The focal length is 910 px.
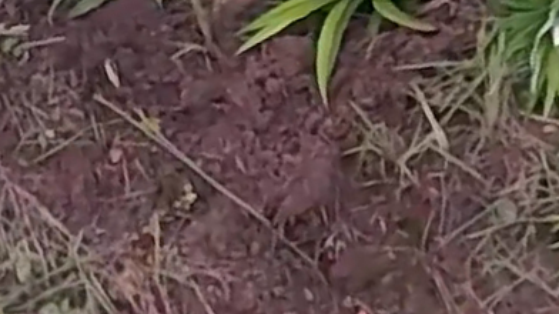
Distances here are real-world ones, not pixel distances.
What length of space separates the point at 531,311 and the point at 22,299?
29.86 inches

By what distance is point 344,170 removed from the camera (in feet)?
4.692

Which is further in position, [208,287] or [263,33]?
[263,33]

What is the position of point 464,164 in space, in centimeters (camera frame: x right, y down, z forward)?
(29.2, 1.1, 144.6)

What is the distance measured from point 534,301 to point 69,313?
689 mm

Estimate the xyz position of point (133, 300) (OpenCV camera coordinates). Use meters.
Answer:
(-0.219, 0.213, 1.363)

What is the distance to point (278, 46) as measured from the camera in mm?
1519

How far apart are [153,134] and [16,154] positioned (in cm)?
23.0

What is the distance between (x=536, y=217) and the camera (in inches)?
55.22

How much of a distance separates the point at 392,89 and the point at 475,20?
0.183 metres

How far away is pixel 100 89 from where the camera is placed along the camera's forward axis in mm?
1478

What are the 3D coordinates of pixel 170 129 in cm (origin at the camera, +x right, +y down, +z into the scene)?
(-17.7, -4.6, 146.8)

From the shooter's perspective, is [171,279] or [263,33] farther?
[263,33]

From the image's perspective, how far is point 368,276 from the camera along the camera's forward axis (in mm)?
1417

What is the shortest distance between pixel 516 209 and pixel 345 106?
31.1 centimetres

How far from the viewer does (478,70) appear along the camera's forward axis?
143.6 centimetres

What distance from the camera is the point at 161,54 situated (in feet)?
4.881

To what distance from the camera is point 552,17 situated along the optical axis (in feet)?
4.647

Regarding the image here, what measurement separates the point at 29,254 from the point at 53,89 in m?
0.290

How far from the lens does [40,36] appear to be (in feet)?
5.018
